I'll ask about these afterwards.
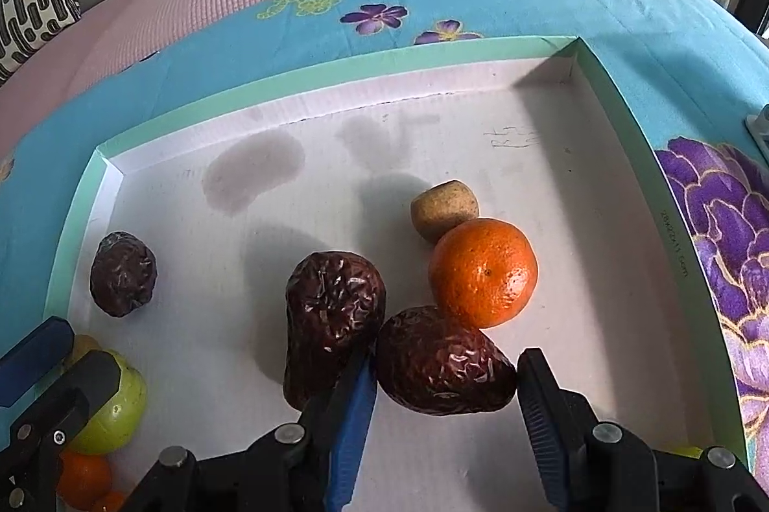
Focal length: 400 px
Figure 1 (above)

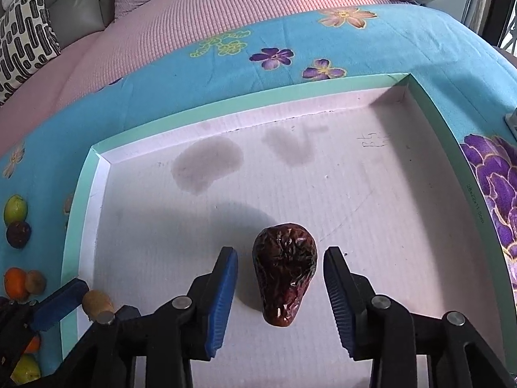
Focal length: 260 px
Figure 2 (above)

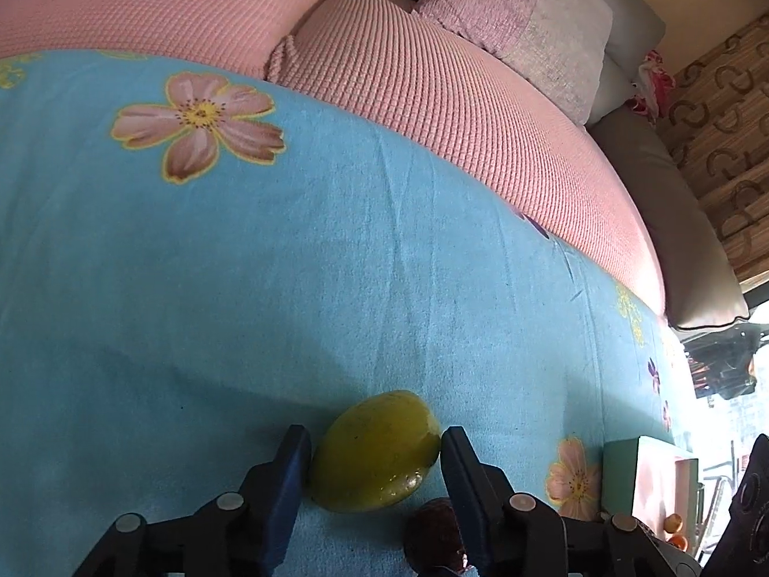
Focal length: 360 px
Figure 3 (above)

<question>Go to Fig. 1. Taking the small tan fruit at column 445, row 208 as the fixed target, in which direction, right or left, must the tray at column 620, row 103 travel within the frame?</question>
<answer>Left.</answer>
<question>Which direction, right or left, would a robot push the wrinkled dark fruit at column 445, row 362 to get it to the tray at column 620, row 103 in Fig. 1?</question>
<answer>Right.</answer>
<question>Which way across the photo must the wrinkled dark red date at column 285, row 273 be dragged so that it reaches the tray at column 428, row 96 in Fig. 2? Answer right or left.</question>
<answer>Right.</answer>
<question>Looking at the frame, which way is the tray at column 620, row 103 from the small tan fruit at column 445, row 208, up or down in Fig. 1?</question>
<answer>Up.</answer>
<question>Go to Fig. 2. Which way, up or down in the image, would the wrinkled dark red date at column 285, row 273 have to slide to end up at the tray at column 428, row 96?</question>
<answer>Up.</answer>
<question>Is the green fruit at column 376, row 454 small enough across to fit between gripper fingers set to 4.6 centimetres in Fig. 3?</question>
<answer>Yes.</answer>
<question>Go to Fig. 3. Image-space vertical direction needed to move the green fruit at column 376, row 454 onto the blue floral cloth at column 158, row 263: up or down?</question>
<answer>Up.</answer>
